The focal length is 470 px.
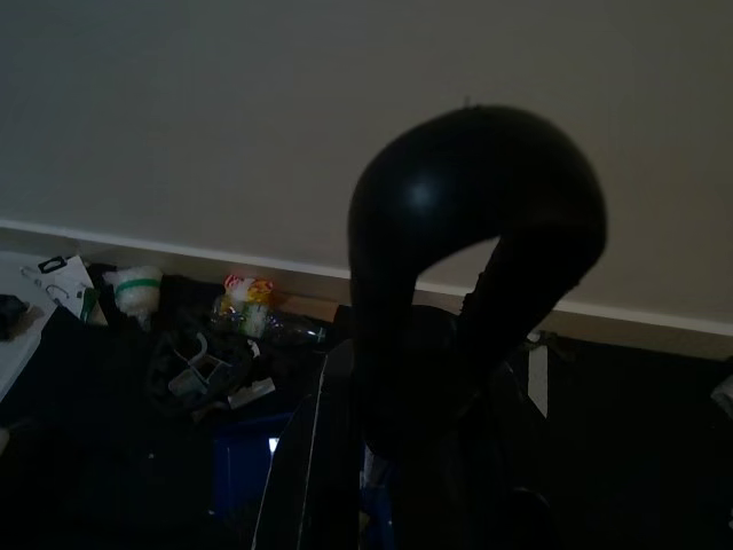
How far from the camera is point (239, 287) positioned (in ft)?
2.82

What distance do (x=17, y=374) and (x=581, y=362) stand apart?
1.01 metres

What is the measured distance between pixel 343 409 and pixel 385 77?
470 millimetres

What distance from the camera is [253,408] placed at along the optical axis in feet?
2.58

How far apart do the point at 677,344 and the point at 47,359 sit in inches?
43.94

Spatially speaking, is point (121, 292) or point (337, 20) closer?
point (337, 20)

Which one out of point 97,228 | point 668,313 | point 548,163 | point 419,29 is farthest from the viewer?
point 97,228

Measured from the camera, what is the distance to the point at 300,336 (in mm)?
828

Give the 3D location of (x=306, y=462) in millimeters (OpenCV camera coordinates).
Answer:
(-8, 28, 66)

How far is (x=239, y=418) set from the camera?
777 mm

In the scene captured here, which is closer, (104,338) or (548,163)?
(548,163)

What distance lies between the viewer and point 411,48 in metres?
0.46

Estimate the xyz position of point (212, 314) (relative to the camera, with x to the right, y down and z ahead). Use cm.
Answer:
(-28.0, 8.5, 85.4)

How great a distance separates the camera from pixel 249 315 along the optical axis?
2.712 ft

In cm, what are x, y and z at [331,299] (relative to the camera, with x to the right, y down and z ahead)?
(-6.2, 5.9, 88.2)

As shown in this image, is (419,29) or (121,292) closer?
(419,29)

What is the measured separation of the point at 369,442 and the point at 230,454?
74.0cm

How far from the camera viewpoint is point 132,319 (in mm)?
880

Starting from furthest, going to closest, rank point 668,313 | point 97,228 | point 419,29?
point 97,228
point 668,313
point 419,29

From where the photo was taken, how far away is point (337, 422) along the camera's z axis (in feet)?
0.23

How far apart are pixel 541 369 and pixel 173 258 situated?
0.70m

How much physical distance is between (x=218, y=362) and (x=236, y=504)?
0.748 feet

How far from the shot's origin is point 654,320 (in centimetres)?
74.9
